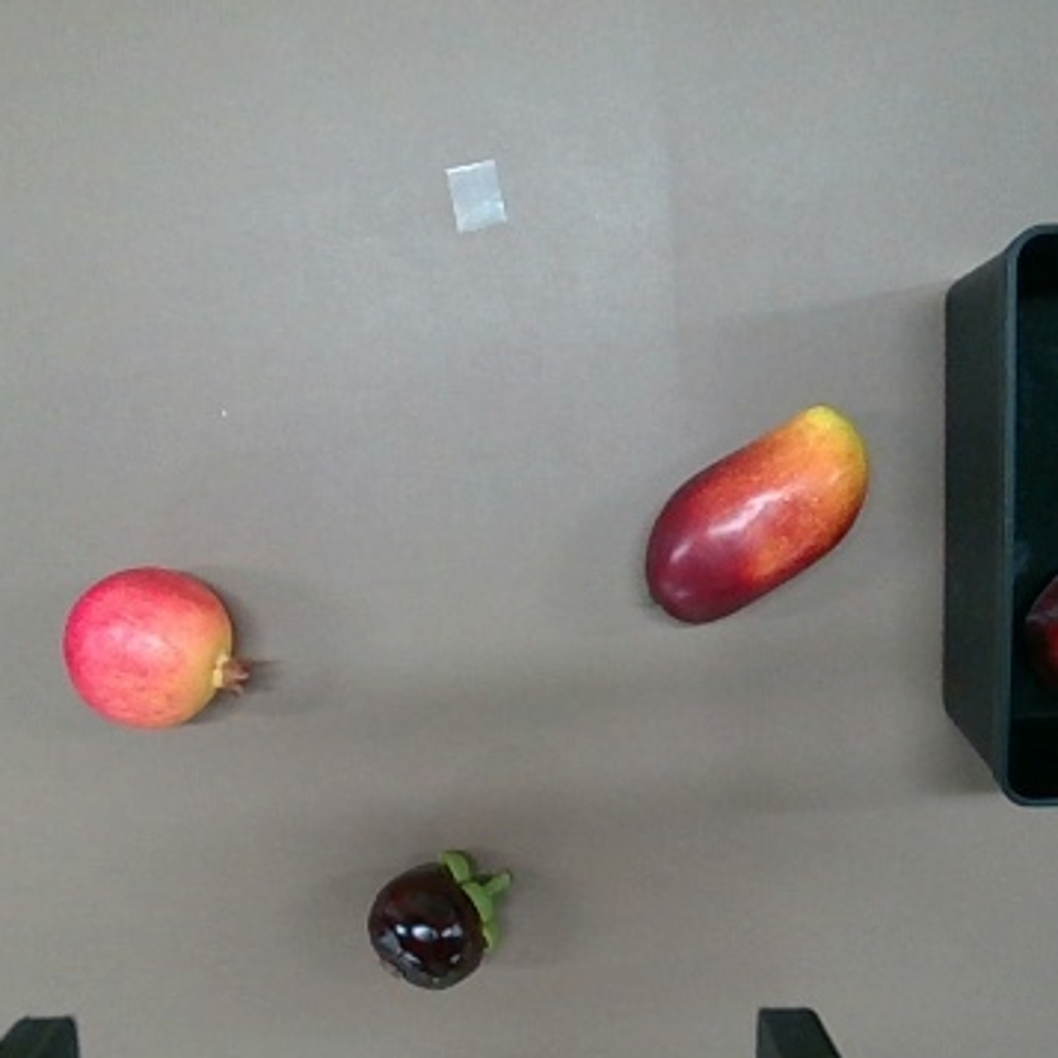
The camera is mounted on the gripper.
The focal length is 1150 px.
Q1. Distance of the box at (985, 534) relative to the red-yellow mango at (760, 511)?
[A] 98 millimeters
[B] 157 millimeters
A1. A

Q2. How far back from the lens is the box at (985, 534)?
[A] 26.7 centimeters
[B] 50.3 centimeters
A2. B

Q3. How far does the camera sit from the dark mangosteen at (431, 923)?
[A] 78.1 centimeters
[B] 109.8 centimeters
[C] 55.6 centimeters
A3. C

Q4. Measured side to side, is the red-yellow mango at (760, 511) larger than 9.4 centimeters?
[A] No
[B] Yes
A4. A

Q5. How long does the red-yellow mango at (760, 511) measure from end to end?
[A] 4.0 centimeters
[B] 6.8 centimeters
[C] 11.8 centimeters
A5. C

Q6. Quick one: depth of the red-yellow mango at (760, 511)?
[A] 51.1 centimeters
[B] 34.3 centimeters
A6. A

